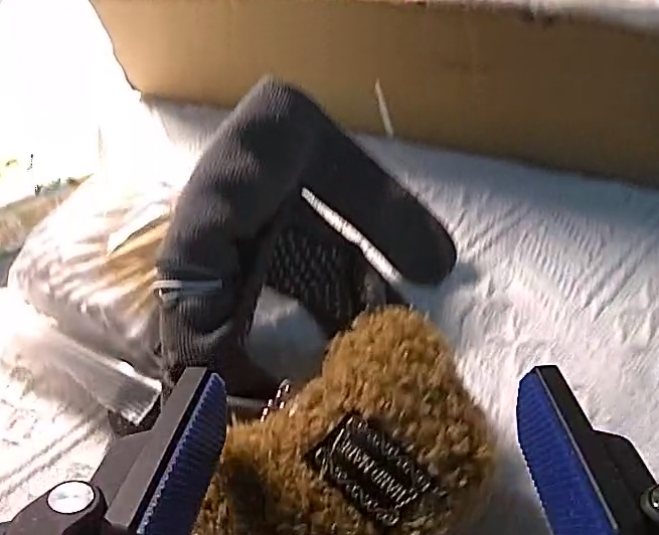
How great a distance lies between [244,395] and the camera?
0.16 meters

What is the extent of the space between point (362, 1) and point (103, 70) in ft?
0.67

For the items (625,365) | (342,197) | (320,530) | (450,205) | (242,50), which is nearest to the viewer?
(320,530)

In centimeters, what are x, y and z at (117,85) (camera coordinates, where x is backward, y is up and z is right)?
(-31.3, 9.6, -11.7)

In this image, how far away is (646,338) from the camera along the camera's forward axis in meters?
0.16

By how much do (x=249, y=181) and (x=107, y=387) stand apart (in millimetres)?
72

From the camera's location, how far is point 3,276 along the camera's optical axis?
0.749 ft

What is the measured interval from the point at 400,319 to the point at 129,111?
21.0 centimetres

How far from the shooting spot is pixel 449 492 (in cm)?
12.0

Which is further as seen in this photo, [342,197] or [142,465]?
[342,197]

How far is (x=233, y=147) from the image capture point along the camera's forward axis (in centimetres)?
16.8

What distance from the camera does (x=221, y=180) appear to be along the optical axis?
16.4 centimetres

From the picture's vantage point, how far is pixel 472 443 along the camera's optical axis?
12.6 cm

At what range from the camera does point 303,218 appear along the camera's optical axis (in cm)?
18.0

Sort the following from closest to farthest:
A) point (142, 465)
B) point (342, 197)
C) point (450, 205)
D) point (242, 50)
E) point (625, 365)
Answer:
1. point (142, 465)
2. point (625, 365)
3. point (342, 197)
4. point (450, 205)
5. point (242, 50)

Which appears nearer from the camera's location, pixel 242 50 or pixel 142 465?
pixel 142 465

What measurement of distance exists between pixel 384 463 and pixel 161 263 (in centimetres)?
8.0

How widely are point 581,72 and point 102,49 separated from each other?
0.29 metres

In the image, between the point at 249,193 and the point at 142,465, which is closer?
the point at 142,465

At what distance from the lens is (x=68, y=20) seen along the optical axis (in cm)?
39.3

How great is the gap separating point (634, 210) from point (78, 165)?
20.6 centimetres

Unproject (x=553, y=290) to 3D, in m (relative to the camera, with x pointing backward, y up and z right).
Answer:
(-0.180, -0.008, 0.068)

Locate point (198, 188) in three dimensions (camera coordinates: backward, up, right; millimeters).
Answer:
(-165, 21, -36)
